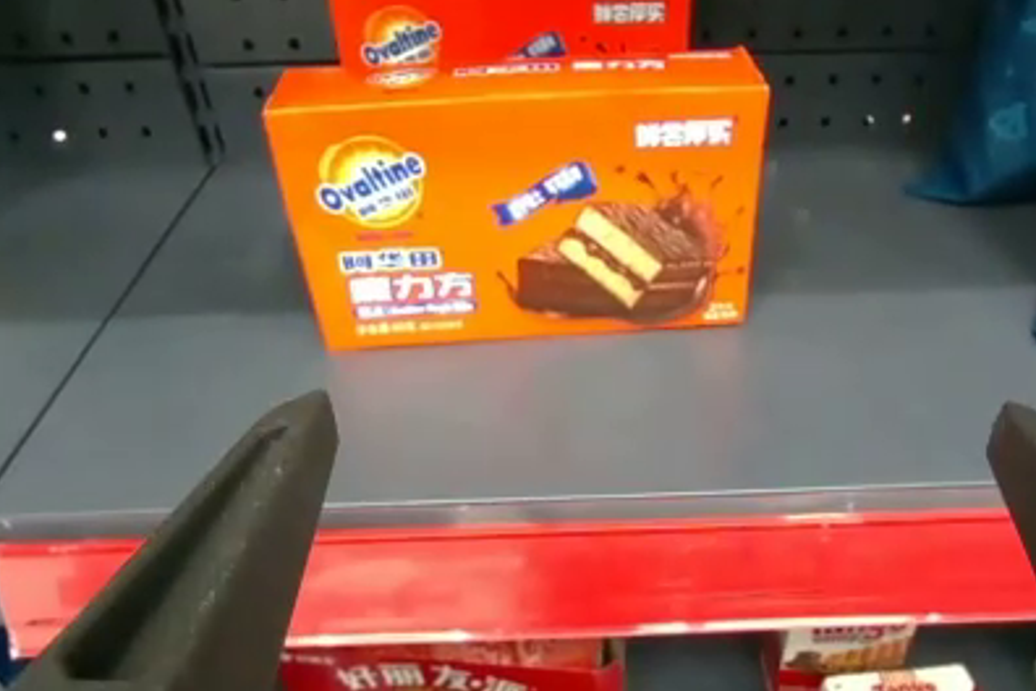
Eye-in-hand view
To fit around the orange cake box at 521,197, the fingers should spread 106 mm.
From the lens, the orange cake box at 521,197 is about 327 mm away.
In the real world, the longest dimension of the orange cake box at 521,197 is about 181 mm.
